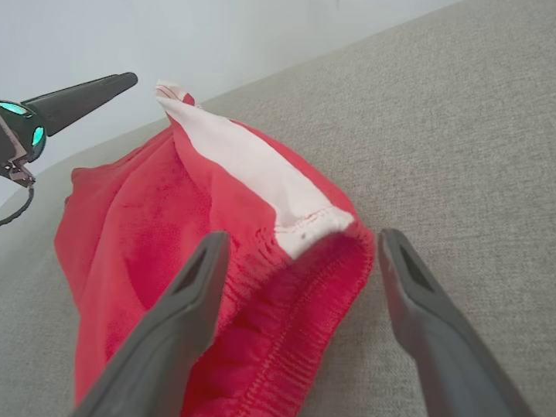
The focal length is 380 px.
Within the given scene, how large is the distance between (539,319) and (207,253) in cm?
10.4

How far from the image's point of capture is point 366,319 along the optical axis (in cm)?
14.1

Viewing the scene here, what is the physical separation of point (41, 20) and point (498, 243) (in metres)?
0.736

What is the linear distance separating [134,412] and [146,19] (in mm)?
623

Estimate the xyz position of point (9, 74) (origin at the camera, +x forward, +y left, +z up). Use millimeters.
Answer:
(732, 479, 239)

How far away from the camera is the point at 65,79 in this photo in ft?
2.295

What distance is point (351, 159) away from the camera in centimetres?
20.9

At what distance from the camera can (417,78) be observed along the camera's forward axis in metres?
0.237

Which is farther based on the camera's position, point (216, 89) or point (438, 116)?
point (216, 89)

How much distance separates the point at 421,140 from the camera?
191mm

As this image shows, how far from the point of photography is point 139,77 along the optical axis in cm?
65.4

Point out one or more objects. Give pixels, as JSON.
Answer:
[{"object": "garment", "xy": [131, 234]}]

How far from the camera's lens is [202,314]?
0.086 m

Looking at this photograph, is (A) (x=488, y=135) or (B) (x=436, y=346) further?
(A) (x=488, y=135)

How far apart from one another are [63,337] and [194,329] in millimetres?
193

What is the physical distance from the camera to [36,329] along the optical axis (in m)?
0.256

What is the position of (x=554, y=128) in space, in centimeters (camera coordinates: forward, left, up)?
(15.4, -12.0, 3.5)

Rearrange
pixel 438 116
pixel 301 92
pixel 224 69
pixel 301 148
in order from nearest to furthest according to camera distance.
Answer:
pixel 438 116, pixel 301 148, pixel 301 92, pixel 224 69
